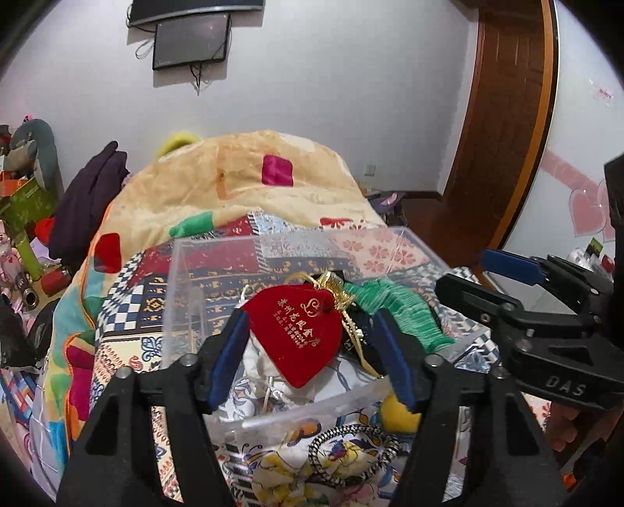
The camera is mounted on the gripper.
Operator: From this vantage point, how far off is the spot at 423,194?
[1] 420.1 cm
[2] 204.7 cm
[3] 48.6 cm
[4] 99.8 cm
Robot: [2]
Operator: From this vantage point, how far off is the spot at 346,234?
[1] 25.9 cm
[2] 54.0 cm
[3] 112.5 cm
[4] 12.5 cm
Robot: [1]
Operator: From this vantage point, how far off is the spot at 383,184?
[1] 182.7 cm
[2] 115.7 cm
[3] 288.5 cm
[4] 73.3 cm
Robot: [1]
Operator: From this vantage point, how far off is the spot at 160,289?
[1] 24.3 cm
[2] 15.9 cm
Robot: [1]
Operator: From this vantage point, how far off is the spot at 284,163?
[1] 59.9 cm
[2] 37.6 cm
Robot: [1]
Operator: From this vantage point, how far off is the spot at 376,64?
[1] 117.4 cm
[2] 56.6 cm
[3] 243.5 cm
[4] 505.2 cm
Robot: [1]
